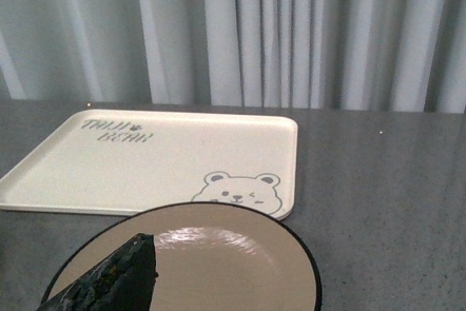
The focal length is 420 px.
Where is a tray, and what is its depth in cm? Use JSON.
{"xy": [110, 161], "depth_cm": 58.4}
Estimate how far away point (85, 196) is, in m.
0.51
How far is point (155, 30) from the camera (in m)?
0.68
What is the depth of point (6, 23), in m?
0.69
